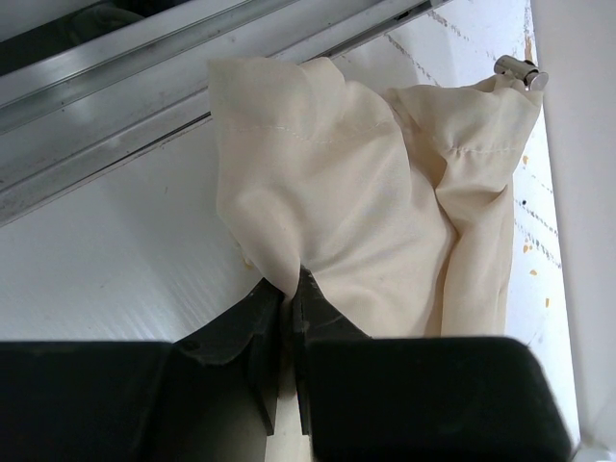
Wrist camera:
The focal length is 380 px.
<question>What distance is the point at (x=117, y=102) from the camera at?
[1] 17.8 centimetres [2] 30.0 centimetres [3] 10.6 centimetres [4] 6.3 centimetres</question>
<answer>1</answer>
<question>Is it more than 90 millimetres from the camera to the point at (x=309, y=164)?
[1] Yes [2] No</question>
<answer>1</answer>
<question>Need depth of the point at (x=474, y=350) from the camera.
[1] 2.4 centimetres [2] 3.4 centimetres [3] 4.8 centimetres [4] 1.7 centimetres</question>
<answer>2</answer>
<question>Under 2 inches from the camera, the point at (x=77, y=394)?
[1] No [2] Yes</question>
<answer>2</answer>
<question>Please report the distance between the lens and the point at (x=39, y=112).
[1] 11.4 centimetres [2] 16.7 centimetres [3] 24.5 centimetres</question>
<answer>2</answer>
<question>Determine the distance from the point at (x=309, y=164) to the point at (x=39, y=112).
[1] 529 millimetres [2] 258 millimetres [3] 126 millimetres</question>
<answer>3</answer>
